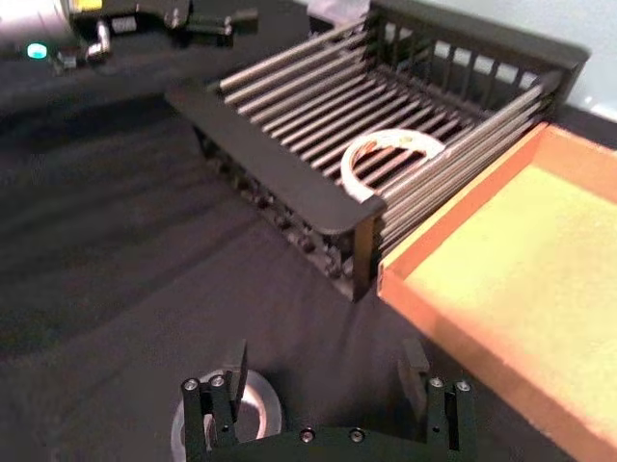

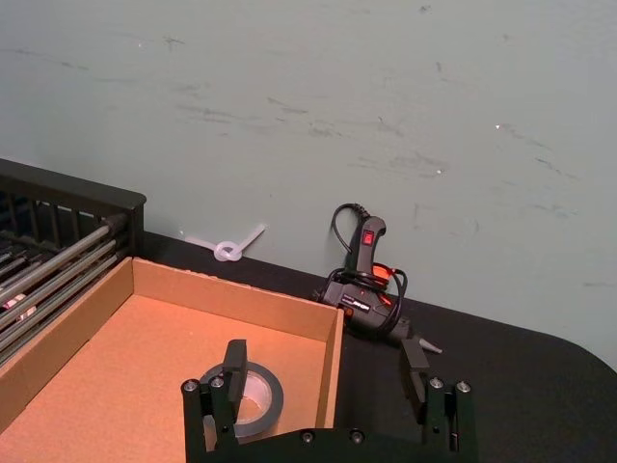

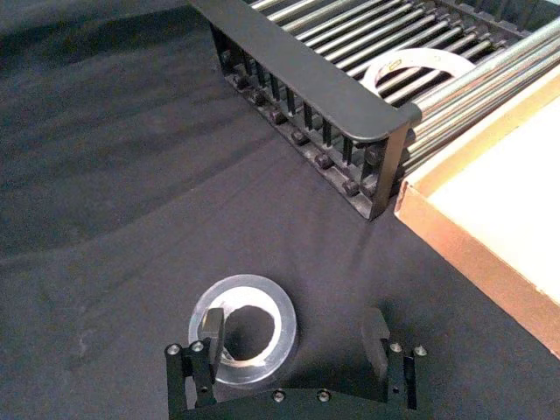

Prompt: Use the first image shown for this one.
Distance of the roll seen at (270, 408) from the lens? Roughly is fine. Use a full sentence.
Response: The roll seen at (270, 408) has a depth from the camera of 20 cm.

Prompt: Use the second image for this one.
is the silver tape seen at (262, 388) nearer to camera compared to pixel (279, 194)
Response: yes

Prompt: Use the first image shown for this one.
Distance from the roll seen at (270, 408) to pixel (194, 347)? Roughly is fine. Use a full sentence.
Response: Going straight from pixel (194, 347) to the roll seen at (270, 408) covers 8 cm.

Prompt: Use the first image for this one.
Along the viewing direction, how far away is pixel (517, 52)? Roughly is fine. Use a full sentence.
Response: From where the picture was taken, pixel (517, 52) is about 30 cm away.

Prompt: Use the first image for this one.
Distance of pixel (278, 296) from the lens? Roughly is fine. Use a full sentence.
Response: Along the camera's viewing axis, pixel (278, 296) is 28 cm out.

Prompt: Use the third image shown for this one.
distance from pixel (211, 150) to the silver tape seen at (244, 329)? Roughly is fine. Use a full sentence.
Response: The Euclidean distance from pixel (211, 150) to the silver tape seen at (244, 329) measures 16 cm.

